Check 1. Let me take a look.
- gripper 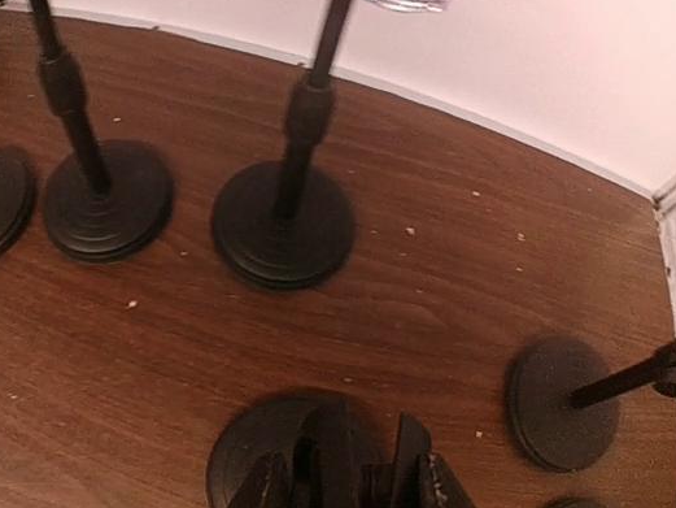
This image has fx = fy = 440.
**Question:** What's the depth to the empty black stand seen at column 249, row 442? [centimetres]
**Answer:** 25.8cm

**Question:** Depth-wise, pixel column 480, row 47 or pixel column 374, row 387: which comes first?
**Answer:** pixel column 374, row 387

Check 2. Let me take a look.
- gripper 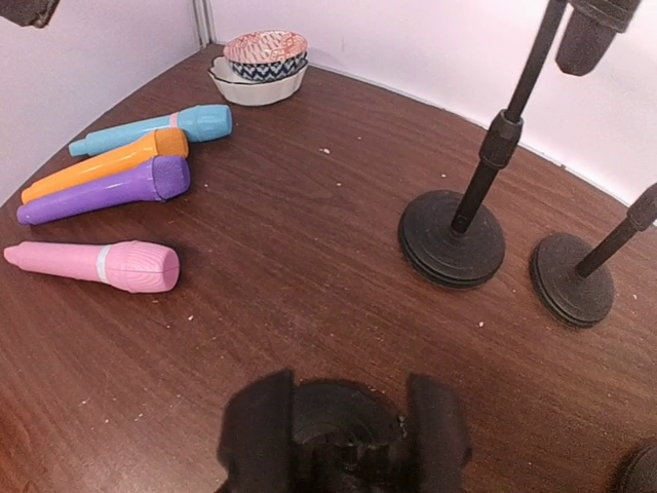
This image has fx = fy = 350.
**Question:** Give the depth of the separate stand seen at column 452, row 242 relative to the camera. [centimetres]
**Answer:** 30.8cm

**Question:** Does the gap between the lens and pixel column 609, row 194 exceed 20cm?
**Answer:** yes

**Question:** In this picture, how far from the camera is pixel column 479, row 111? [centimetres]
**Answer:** 46.7cm

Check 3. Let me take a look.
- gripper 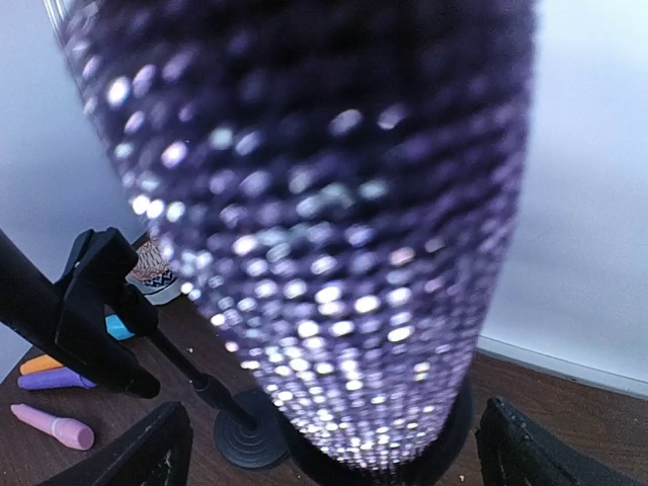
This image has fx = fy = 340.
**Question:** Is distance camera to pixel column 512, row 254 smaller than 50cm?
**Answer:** yes

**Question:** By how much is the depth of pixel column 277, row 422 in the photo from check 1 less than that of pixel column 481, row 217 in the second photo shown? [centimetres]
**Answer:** 5.8cm

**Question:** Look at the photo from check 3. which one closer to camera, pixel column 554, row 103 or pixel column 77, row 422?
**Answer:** pixel column 554, row 103

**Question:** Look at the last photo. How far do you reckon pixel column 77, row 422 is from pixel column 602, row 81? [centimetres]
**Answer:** 71.0cm

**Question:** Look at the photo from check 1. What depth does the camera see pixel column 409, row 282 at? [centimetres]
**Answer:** 34.2cm

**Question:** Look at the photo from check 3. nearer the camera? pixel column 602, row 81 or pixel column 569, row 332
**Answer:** pixel column 602, row 81

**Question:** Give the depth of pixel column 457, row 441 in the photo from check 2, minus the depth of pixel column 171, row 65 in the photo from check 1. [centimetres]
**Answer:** -32.8cm

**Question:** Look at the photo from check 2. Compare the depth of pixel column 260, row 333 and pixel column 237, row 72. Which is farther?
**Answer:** pixel column 237, row 72

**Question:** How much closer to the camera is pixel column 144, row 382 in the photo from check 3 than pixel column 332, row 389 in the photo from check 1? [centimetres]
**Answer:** 10.4cm

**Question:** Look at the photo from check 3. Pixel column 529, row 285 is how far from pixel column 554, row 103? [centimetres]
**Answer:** 20.7cm

